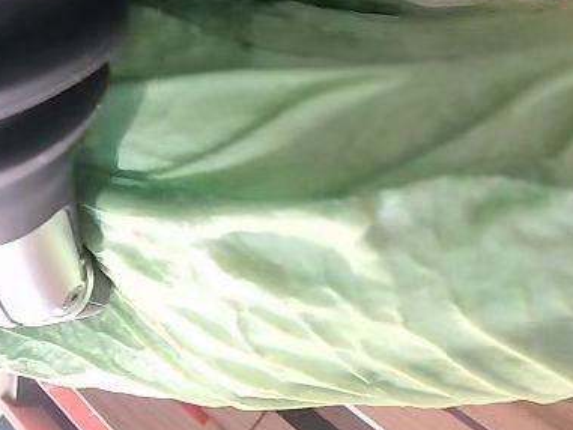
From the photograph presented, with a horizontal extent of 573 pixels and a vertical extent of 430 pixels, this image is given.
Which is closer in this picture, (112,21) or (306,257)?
(112,21)

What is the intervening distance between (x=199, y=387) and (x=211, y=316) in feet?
0.076

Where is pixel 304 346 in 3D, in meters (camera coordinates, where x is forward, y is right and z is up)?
(0.098, 0.004, -0.027)

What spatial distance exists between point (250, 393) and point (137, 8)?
85mm

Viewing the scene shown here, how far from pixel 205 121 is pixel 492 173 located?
0.047 m

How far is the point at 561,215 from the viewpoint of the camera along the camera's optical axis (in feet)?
0.250

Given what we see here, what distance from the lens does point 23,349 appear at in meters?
0.113

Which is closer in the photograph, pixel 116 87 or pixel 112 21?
pixel 112 21

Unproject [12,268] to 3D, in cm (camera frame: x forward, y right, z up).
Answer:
(7.8, -4.8, -0.9)

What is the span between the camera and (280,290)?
9.2 cm

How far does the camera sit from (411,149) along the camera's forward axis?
80mm

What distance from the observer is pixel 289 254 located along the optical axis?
0.284 ft

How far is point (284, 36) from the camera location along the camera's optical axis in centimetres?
8.5

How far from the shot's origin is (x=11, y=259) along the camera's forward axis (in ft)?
0.249

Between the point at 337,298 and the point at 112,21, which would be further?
the point at 337,298

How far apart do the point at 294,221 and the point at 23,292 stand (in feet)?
0.173

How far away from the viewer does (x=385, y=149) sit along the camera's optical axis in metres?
0.080

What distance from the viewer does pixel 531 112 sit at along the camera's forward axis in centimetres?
7.9

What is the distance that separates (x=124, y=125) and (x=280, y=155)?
2.9 cm

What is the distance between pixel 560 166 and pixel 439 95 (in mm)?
20

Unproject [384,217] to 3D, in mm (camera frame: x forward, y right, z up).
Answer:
(80, 16, 0)
